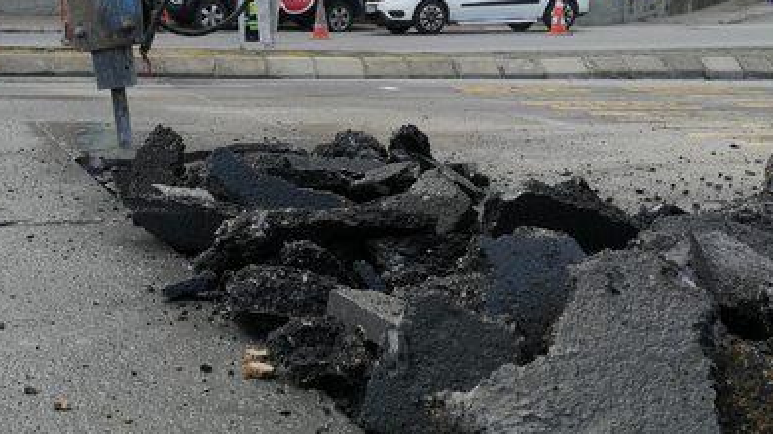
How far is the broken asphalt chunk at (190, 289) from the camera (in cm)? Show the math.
Opposite edges: (160, 292), (220, 285)
Physical size ~ 20.5 cm
Size in the image = sqrt((220 - 160)**2 + (292 - 285)**2) = 60 px
Focal length ~ 1080 px
Depth = focal length * physical size / size in the image = 1080 * 20.5 / 60 = 369.0 cm
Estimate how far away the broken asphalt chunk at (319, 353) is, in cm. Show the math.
Opposite edges: (267, 335), (364, 383)
Physical size ~ 30.2 cm
Size in the image = sqrt((364 - 267)**2 + (383 - 335)**2) = 108 px
Depth = focal length * physical size / size in the image = 1080 * 30.2 / 108 = 302.0 cm
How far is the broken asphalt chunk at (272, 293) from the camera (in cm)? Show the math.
Opposite edges: (223, 290), (326, 306)
Physical size ~ 32.4 cm
Size in the image = sqrt((326 - 223)**2 + (306 - 290)**2) = 104 px
Depth = focal length * physical size / size in the image = 1080 * 32.4 / 104 = 336.5 cm
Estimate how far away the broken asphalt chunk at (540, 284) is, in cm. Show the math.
Opposite edges: (531, 227), (531, 356)
Physical size ~ 36.8 cm
Size in the image = 356 - 227 = 129 px
Depth = focal length * physical size / size in the image = 1080 * 36.8 / 129 = 308.1 cm
